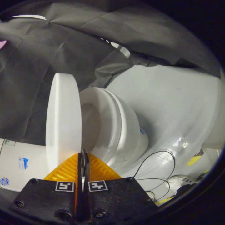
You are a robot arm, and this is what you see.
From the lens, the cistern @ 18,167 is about 23 cm away.
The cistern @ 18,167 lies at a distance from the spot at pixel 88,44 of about 114 cm.
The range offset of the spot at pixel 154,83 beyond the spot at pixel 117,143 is 45 cm.
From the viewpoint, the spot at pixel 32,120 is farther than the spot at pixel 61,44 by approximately 17 cm.
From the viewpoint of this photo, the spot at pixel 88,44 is 69 cm away.
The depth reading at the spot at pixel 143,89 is 72 cm.
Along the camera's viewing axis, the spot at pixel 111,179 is 8 cm out.
